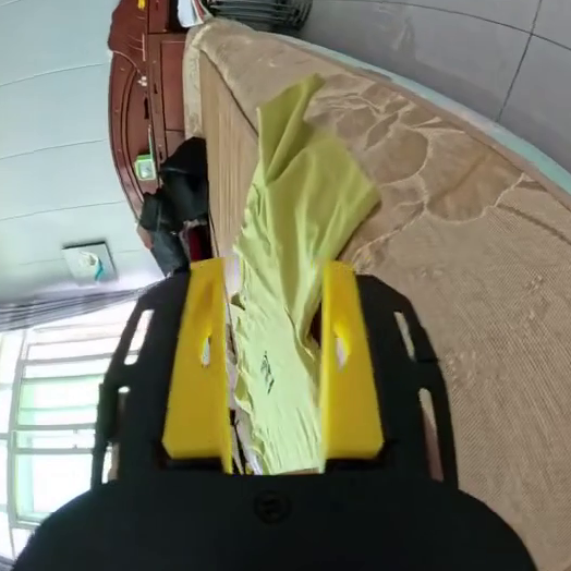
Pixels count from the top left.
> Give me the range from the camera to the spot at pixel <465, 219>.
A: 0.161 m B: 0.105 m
A
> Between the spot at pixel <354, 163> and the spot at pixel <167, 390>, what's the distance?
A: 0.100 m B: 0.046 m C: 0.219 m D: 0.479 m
C
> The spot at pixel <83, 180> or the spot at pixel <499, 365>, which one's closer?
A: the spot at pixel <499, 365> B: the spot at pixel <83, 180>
A
